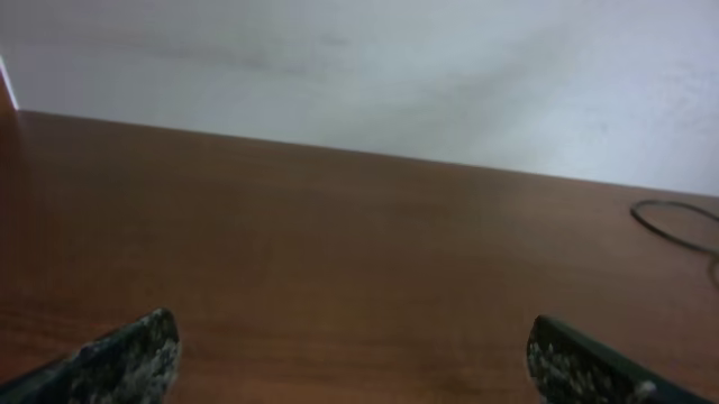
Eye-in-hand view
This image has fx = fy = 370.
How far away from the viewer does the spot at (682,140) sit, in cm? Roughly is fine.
61 cm
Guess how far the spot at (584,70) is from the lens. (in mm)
553 mm
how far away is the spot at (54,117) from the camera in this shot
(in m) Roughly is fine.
0.60 m
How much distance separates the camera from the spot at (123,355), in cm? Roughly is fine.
7 cm
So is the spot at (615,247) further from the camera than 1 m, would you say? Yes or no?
no
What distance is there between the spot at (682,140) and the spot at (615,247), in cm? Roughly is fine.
30 cm
